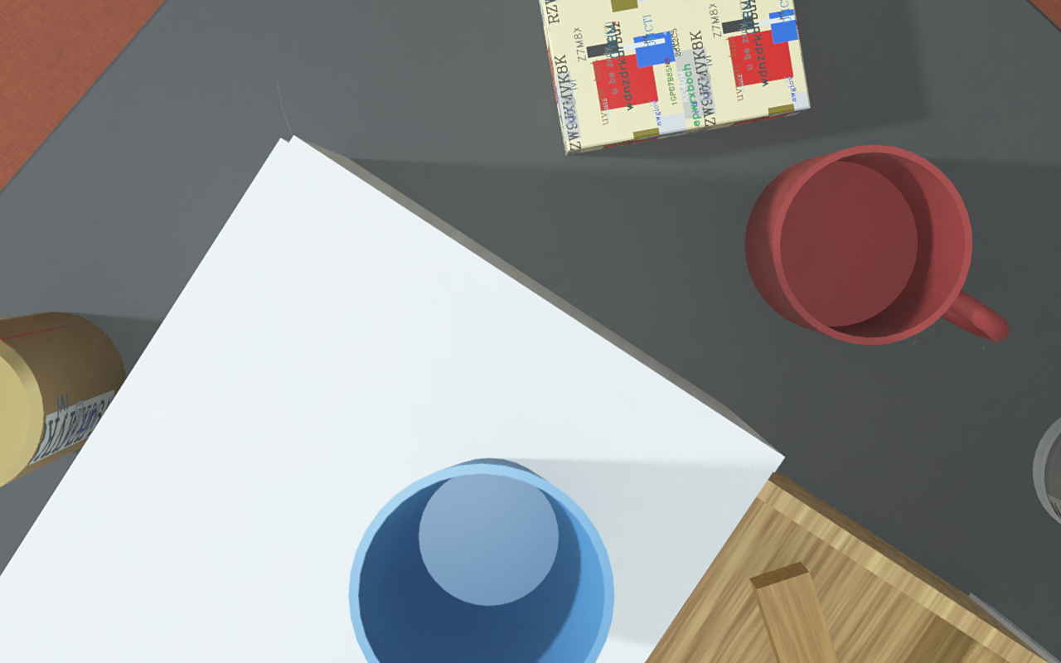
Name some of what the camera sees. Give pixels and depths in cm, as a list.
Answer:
- cup (482, 572): 51.4 cm

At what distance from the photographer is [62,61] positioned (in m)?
1.44

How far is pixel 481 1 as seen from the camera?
65.6 centimetres

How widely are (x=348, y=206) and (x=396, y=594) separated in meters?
0.14

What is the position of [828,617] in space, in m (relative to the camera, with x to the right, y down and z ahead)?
(0.140, 0.135, 0.667)

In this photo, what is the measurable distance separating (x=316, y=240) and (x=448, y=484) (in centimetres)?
10.0

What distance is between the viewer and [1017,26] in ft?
2.16

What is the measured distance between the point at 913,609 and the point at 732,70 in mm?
266

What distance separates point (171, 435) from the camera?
514mm

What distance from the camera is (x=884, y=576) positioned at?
0.55 m

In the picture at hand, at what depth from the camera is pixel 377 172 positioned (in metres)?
0.66

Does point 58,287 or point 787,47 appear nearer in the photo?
point 787,47

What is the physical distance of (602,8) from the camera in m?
0.62

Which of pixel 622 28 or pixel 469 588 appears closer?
pixel 469 588

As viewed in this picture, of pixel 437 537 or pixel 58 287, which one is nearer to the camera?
pixel 437 537

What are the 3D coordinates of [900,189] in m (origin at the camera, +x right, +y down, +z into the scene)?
(0.171, -0.066, 0.655)

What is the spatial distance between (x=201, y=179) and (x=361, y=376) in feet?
0.64

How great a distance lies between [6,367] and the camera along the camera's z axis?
54.5 centimetres
